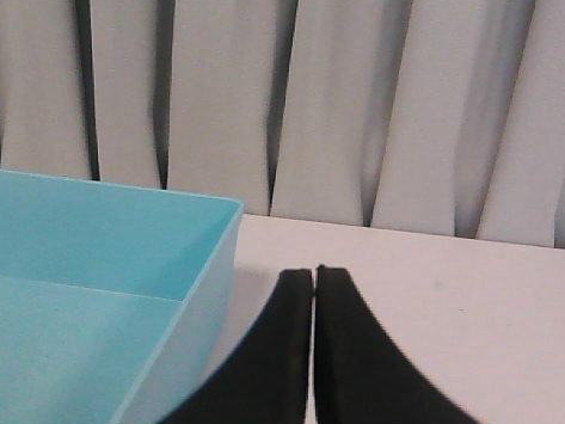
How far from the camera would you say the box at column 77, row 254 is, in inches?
20.7 in
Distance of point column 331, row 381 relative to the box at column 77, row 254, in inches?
18.9 in
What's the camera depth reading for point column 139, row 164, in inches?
27.1 in
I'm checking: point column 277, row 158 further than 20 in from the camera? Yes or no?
Yes
